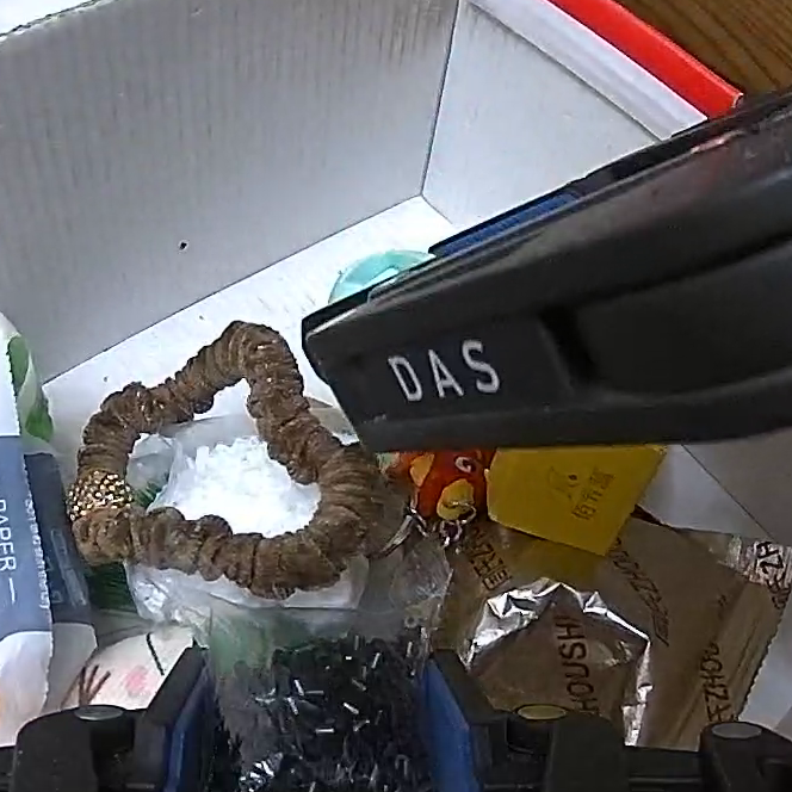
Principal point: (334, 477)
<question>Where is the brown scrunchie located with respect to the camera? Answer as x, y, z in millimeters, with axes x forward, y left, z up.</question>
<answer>(159, -6, -11)</answer>
